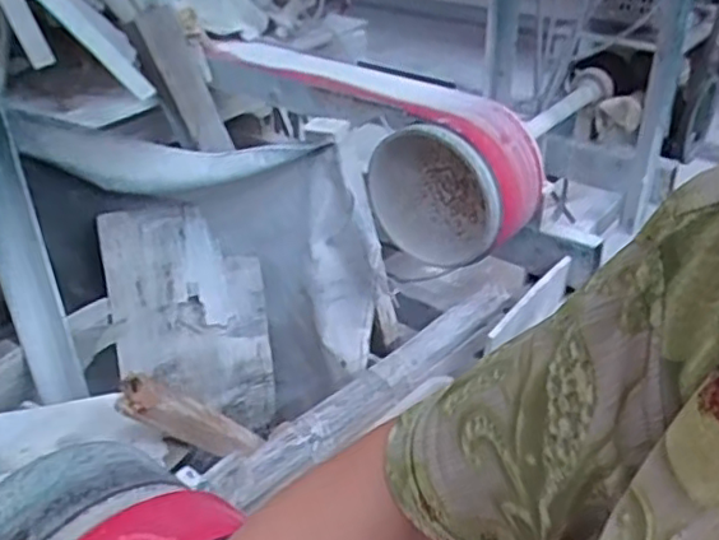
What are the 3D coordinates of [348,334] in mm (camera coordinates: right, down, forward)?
(-21, 125, 1446)

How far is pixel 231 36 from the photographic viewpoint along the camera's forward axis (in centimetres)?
156.3

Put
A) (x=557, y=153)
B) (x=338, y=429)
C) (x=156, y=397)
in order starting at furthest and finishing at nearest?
(x=557, y=153)
(x=338, y=429)
(x=156, y=397)

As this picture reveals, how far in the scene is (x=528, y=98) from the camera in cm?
194.5

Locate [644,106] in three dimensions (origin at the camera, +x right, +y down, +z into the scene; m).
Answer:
(0.631, -0.363, 1.653)

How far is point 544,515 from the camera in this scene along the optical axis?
0.922 feet

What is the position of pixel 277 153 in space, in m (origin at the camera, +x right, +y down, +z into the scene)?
(-0.143, -0.203, 1.301)

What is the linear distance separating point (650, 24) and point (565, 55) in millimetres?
200

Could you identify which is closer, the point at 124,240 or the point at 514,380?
the point at 514,380

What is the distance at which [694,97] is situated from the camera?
182.4 cm

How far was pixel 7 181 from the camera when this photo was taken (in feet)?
2.85

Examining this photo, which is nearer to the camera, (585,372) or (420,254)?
(585,372)

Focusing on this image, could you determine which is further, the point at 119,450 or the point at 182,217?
the point at 182,217

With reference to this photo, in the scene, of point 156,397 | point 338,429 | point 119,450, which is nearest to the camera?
point 119,450

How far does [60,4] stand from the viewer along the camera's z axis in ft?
3.51

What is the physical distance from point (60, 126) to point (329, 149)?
46.1cm

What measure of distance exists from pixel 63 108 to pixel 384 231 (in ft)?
2.07

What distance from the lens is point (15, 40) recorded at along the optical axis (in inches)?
48.16

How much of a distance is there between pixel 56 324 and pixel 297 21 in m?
1.15

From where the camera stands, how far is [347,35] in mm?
2173

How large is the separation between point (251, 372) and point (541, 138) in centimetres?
80.6

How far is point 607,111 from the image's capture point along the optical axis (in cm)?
170.2

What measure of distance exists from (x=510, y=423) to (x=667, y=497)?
0.08 metres
